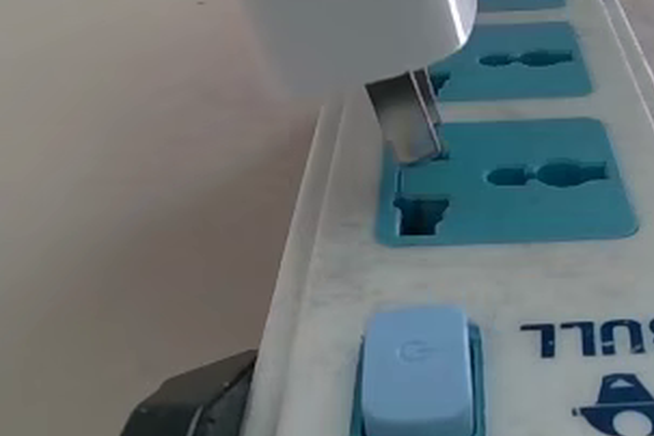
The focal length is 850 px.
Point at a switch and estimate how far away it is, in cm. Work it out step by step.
Location: (415, 357)
Edge pixels: (360, 384), (472, 377)
Size in pixels = √((472 - 360)² + (384 - 377)²) = 112 px
Real size ≈ 1.1 cm
Depth = focal length · real size / size in pixels = 850 · 1.1 / 112 = 8.3 cm
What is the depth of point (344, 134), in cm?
13.6
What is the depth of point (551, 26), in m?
0.169
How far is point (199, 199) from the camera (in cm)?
18.0
